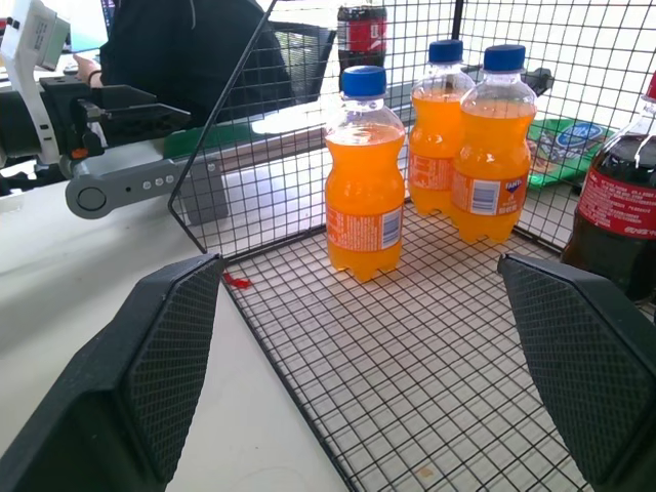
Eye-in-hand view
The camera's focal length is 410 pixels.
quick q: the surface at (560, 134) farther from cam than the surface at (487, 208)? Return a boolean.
true
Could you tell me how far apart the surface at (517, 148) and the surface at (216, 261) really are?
about 29.8 centimeters
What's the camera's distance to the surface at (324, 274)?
about 34.8 centimeters
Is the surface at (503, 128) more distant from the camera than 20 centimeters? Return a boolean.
true
